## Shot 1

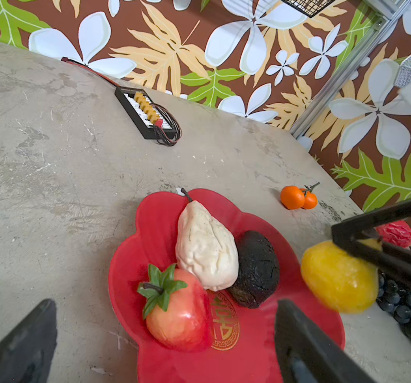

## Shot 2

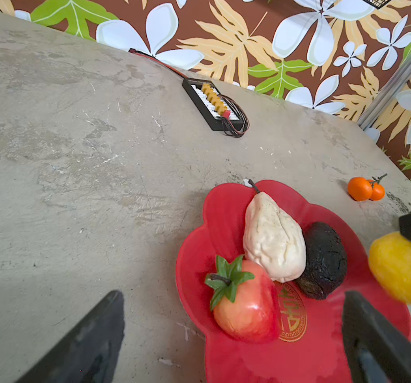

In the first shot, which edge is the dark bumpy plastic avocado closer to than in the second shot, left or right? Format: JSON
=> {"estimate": "left"}
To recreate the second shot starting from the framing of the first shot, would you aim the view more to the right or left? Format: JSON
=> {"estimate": "left"}
